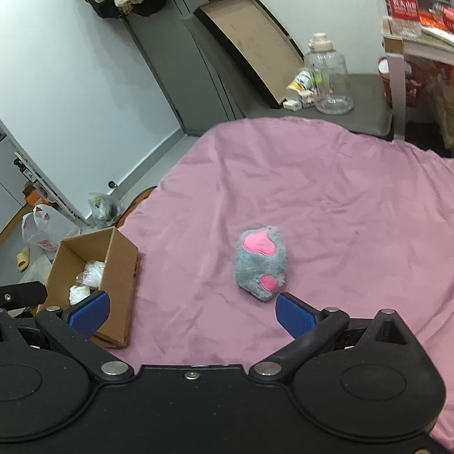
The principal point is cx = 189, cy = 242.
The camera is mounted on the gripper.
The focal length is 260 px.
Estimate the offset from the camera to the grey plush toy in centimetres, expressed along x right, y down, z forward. (8.7, 2.2, 32.7)
